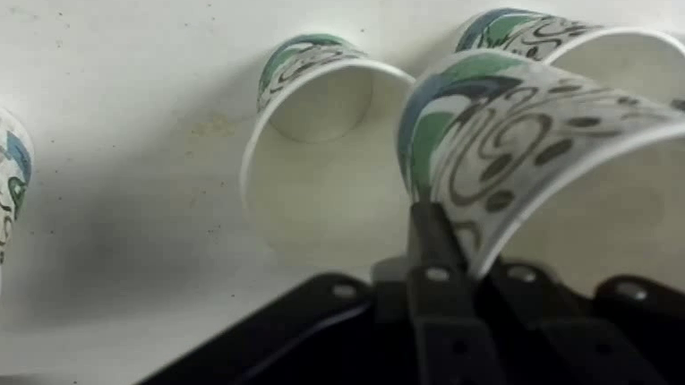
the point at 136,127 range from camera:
34.3cm.
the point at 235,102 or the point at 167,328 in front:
The point at 235,102.
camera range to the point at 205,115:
34.7cm.
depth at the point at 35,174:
34.4cm.
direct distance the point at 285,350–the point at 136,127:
26.5cm.
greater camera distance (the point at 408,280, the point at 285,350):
The point at 408,280.
